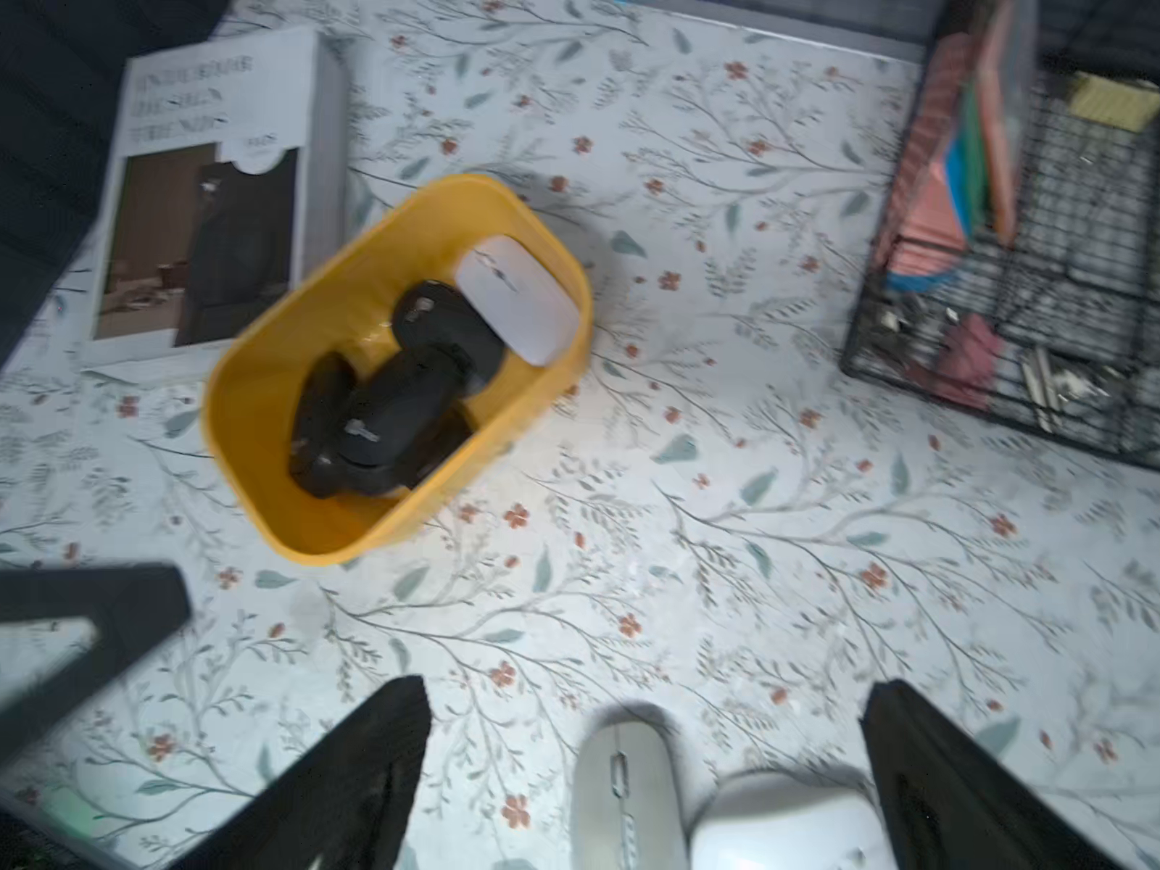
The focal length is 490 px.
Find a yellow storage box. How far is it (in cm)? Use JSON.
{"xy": [240, 445], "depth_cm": 32.1}
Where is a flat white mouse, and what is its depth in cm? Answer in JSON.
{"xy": [520, 298], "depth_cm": 36.2}
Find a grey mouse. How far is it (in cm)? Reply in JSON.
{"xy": [622, 789], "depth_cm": 28.6}
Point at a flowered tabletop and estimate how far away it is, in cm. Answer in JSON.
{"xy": [728, 527], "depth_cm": 33.8}
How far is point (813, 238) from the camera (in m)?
0.385
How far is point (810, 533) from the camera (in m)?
0.334
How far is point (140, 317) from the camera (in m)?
0.361
